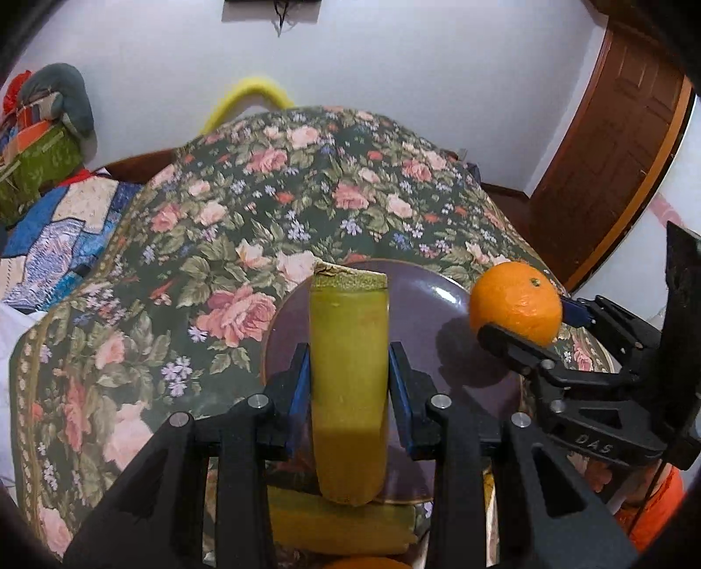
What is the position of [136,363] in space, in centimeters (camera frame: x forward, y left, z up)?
(13.0, 14.3, -5.4)

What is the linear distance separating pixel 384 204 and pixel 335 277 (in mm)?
269

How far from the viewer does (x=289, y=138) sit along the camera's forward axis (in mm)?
385

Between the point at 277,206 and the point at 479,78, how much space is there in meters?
1.544

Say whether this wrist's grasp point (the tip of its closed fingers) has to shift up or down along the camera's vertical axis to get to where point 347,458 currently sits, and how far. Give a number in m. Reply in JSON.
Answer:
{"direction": "down", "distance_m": 0.039}

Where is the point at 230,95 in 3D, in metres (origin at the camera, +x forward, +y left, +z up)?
(0.909, 0.548, 0.848)

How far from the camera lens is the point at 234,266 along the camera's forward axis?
225 millimetres

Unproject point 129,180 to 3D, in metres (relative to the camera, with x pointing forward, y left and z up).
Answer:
(0.525, 0.624, 0.287)

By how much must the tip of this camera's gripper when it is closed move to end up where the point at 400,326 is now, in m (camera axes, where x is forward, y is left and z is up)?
(0.076, -0.038, 0.001)

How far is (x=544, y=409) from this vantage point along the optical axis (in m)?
0.083

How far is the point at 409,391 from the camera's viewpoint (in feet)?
0.274

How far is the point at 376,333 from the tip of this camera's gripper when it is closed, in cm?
3.5

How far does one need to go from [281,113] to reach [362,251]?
0.349m

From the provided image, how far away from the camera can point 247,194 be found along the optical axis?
317 millimetres

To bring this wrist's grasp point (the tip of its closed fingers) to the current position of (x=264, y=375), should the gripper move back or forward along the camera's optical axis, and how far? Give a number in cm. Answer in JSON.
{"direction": "forward", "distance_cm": 2.2}

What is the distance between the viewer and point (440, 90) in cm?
112.5

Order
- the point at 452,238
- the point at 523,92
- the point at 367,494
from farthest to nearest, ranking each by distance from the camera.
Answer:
the point at 523,92, the point at 452,238, the point at 367,494

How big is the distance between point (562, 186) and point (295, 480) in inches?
89.55

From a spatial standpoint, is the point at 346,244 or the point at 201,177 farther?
the point at 201,177

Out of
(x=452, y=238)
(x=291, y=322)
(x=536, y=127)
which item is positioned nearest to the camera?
(x=291, y=322)

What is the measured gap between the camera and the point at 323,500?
0.103 meters

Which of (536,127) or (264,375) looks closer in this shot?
(264,375)

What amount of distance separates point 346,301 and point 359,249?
0.188 metres

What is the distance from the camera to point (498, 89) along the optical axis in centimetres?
113.2

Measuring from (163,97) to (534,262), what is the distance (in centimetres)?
146.0

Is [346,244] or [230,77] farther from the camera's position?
[230,77]

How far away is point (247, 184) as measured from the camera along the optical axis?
0.332m
